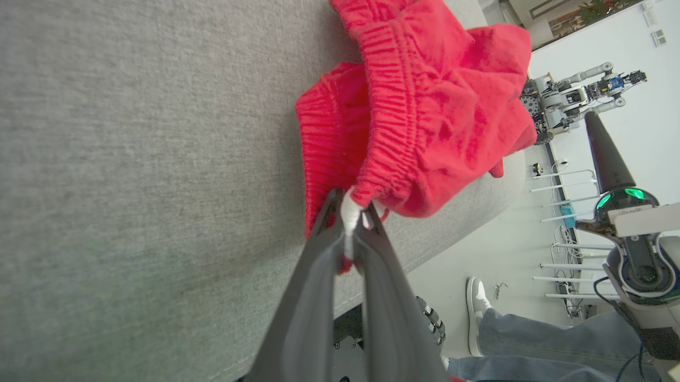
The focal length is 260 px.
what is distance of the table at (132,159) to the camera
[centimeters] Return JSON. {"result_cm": 8.0}
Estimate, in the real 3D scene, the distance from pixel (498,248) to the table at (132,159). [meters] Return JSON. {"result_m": 1.678}
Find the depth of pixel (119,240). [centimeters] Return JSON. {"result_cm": 7.7}
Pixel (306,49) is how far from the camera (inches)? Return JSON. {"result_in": 5.2}
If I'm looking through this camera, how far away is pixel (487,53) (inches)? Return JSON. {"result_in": 5.6}
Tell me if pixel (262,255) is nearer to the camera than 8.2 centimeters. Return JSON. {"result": false}
